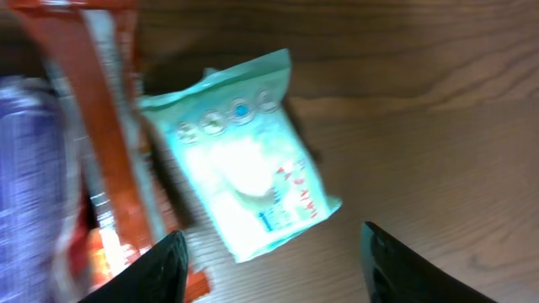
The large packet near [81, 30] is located 125 millimeters from the end effector's fingertips.
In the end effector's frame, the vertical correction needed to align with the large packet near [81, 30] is 70 millimeters up.
